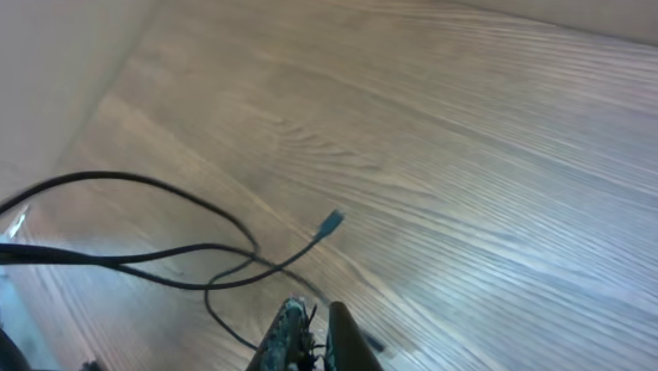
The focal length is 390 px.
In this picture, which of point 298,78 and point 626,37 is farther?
point 298,78

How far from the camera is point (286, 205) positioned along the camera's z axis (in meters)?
0.553

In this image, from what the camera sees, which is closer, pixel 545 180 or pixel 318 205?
pixel 545 180

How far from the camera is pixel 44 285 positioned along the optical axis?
2.374 feet

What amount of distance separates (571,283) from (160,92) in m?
0.735

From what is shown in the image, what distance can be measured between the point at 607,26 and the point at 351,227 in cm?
37.5

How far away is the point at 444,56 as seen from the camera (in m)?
0.520

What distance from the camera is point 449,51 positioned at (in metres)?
0.519

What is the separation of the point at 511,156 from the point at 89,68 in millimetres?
824

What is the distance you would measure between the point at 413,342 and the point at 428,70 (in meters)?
0.345

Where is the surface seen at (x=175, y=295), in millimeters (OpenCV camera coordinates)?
(-234, 167, 589)

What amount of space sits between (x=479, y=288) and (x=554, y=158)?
0.166 m

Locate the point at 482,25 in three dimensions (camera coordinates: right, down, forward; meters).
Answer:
(0.204, -0.212, 0.510)

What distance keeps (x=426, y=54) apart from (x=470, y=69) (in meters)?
0.067

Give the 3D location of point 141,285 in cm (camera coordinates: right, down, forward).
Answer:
(-30.4, 16.2, 62.3)

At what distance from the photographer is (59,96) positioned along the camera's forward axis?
775 millimetres

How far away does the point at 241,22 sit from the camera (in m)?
0.712

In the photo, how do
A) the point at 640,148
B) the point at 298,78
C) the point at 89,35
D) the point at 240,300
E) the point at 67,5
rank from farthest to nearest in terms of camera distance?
the point at 89,35 → the point at 67,5 → the point at 298,78 → the point at 240,300 → the point at 640,148

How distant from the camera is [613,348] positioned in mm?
361

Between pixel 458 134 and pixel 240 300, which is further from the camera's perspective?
pixel 240 300

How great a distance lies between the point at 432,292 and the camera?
440 millimetres

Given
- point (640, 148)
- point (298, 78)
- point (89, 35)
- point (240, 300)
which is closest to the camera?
point (640, 148)

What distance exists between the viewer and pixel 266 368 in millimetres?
63
